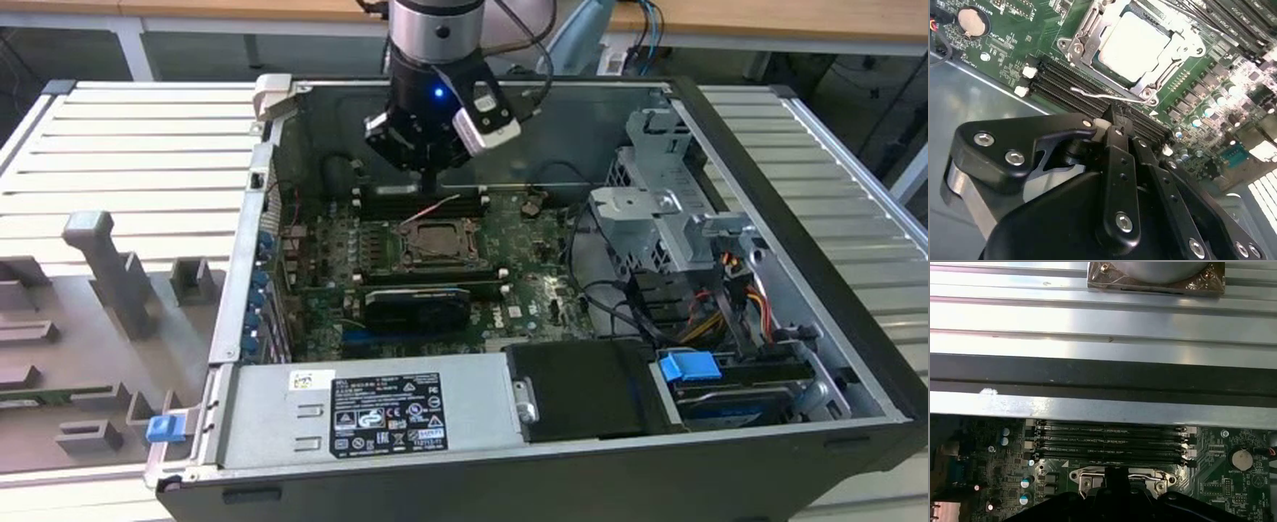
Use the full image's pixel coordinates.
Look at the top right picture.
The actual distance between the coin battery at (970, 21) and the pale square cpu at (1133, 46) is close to 13cm.
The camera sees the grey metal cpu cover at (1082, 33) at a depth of 16cm.
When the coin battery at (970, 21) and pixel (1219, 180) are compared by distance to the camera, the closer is the coin battery at (970, 21).
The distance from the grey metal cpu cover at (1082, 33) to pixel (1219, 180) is 19cm.
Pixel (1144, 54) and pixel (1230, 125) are 12cm apart.
